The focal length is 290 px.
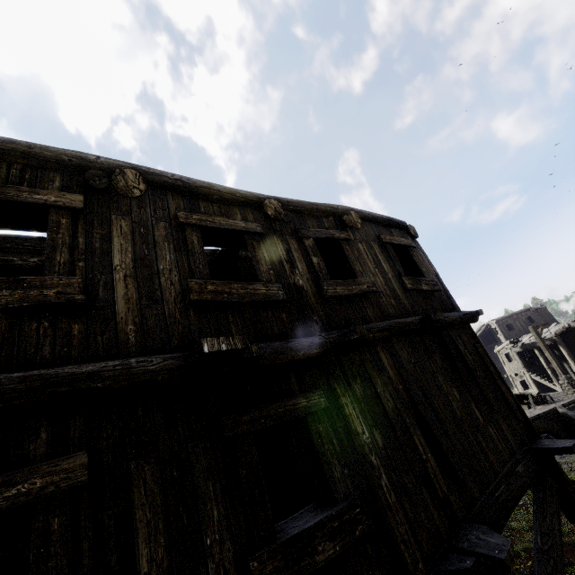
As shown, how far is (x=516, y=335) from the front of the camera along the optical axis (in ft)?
121

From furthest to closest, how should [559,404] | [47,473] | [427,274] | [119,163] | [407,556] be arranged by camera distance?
[559,404]
[427,274]
[119,163]
[407,556]
[47,473]

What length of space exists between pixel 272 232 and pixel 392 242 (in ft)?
10.5

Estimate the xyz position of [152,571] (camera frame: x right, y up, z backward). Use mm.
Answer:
(-989, -2081, -2104)

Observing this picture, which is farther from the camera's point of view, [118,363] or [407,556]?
[407,556]

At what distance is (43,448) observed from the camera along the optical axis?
84.7 inches

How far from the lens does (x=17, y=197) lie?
9.71 ft

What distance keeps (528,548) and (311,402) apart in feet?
37.5

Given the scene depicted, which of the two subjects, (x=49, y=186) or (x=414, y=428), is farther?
(x=414, y=428)

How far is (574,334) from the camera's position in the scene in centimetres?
2575

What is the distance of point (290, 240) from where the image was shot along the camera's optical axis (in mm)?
5027

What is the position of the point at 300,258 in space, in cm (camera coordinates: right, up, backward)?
(22, 50, -491)

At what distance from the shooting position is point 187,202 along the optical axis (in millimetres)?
4301

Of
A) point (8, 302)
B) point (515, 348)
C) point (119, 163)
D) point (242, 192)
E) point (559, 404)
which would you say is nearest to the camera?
point (8, 302)

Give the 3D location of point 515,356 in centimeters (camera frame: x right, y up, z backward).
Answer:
(2316, -699, -2923)

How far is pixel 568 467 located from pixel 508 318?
29.7 m

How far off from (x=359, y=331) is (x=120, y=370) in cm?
293

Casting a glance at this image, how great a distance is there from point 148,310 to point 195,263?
35.4 inches

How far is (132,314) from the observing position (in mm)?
3006

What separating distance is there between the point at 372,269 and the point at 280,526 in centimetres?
441

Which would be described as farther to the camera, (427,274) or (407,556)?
(427,274)

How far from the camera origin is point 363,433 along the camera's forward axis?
11.8ft

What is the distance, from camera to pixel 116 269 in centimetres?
319
